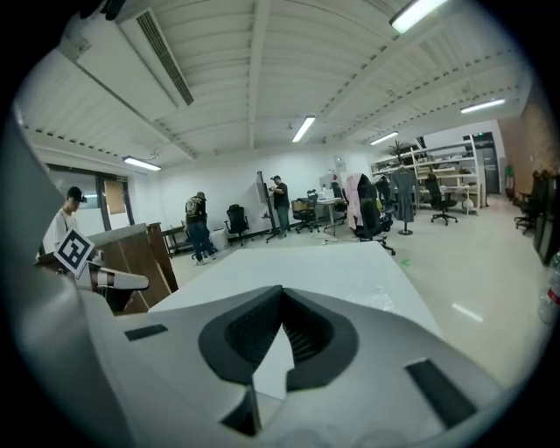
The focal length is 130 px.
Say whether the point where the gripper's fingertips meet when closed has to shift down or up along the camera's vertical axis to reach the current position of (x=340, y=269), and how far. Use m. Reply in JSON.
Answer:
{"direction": "down", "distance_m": 0.111}

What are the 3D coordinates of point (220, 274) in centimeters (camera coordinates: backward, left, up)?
(-54.1, 27.6, -23.4)

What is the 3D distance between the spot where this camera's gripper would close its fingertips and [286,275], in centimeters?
38.4

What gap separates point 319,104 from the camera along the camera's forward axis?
83.77 inches

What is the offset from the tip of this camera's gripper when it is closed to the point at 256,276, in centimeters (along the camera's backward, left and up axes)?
(-38.7, 9.3, -15.8)

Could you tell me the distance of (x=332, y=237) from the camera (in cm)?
262.6

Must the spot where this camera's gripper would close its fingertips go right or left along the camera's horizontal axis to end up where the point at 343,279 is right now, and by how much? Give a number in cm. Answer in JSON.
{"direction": "right", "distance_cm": 19.7}

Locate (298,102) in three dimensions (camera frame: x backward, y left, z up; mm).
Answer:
(-2042, -326, 2349)

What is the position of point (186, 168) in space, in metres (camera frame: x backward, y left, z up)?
(-3.335, 2.905, 1.653)

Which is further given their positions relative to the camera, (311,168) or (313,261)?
(311,168)

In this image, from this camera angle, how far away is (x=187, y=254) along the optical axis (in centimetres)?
336.9

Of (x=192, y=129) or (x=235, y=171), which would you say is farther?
(x=235, y=171)

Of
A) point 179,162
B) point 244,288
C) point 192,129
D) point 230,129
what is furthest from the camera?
point 179,162

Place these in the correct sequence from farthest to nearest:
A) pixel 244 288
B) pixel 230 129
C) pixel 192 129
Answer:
pixel 230 129, pixel 192 129, pixel 244 288

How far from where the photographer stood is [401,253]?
142.4cm

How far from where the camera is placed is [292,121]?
8.883ft

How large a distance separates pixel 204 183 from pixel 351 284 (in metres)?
4.279

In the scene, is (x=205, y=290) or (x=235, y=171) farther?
(x=235, y=171)

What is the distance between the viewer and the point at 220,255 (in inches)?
116.77

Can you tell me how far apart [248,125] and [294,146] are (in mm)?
1722

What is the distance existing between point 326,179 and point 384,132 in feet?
9.294

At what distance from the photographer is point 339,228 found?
10.101 ft

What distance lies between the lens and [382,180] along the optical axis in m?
2.886

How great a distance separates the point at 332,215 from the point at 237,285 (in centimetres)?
311.0

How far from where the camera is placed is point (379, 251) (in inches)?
17.62

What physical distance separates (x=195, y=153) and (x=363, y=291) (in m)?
4.578

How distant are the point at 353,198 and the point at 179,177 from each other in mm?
4553
